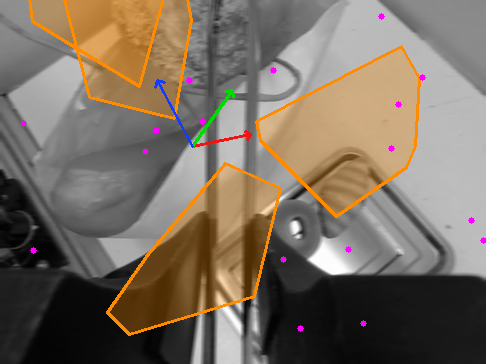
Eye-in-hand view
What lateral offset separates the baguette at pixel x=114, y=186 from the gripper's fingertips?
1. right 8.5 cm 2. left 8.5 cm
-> 2
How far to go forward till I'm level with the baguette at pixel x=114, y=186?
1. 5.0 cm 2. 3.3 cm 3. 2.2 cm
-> 1
